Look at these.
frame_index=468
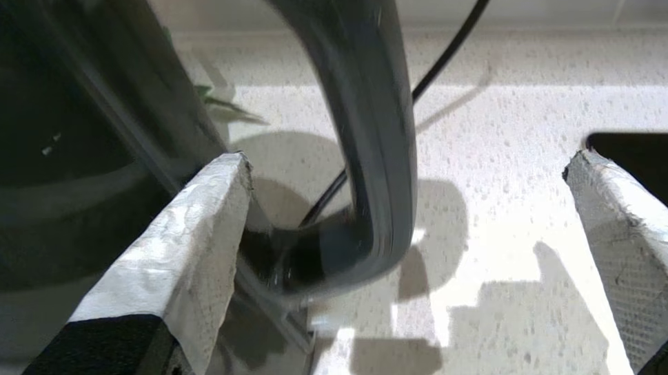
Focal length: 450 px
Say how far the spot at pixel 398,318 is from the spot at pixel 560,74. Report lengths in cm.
Approximately 21.5cm.
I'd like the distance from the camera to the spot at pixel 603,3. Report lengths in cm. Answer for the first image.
Approximately 28.1cm.
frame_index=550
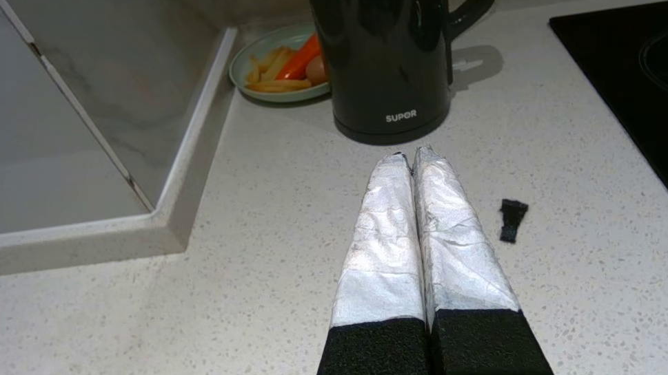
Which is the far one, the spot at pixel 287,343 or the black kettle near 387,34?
The black kettle near 387,34.
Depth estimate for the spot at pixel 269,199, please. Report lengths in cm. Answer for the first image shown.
Approximately 29.9cm.
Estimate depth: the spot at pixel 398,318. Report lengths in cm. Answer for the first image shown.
Approximately 24.0cm.
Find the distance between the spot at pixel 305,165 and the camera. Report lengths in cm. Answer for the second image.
Approximately 50.0cm.
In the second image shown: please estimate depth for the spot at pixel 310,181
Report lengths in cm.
Approximately 48.1cm.
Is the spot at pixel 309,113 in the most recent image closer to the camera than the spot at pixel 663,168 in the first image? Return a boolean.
False
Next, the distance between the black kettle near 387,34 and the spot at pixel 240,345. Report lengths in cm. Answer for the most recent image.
Approximately 30.1cm.
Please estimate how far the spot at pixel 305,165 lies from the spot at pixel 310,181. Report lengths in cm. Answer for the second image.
Approximately 2.7cm.
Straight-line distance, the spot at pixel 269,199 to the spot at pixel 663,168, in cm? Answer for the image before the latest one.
Approximately 25.4cm.
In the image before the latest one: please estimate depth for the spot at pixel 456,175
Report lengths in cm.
Approximately 28.9cm.
